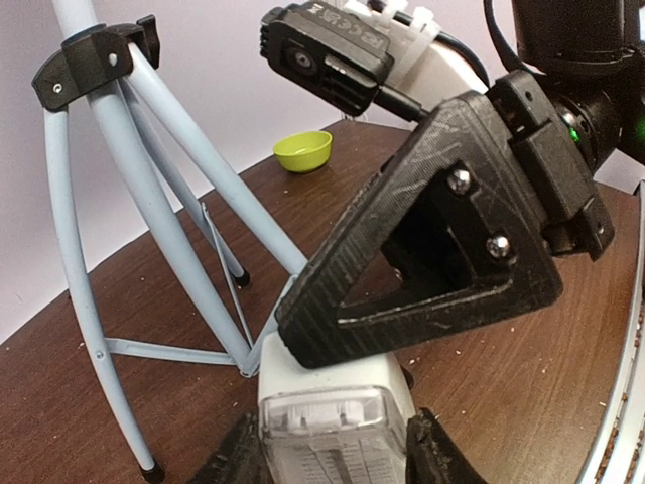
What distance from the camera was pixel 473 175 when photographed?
0.082 m

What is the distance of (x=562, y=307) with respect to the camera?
1.001 feet

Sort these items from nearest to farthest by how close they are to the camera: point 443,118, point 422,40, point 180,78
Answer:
point 443,118 → point 422,40 → point 180,78

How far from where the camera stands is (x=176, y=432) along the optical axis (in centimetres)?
27.3

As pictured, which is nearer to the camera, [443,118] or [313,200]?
[443,118]

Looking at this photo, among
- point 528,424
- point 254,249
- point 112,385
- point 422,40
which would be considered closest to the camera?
point 422,40

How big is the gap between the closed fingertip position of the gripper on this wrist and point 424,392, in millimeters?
209

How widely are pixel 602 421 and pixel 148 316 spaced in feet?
1.705

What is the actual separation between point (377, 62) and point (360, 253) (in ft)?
0.223

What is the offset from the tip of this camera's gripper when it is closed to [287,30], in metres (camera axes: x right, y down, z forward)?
(-0.016, -0.131, 0.008)

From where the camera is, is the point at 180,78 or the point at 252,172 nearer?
the point at 180,78

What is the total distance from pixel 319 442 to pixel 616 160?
0.667 metres

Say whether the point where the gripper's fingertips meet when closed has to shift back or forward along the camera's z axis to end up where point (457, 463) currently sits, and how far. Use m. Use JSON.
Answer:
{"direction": "back", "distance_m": 0.031}

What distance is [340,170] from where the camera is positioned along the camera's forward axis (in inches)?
23.93

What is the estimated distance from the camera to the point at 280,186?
23.62 inches

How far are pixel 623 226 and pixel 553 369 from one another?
292mm

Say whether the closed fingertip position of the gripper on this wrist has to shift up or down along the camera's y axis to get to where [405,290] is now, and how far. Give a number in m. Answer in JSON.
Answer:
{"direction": "up", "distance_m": 0.041}

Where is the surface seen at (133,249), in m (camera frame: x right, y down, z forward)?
(-0.351, -0.005, 0.534)

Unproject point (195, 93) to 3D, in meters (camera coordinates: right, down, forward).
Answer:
(-0.261, -0.304, 0.567)

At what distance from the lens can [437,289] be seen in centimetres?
10.0

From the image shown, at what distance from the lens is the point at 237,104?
64.1 centimetres

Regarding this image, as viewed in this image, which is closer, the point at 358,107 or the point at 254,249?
the point at 358,107

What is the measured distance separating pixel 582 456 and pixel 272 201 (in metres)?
0.546

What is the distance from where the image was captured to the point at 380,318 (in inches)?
3.49

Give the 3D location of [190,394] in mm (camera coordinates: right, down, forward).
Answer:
(-142, 144, 305)

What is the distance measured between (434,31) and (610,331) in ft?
1.128

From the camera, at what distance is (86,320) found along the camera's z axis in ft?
0.524
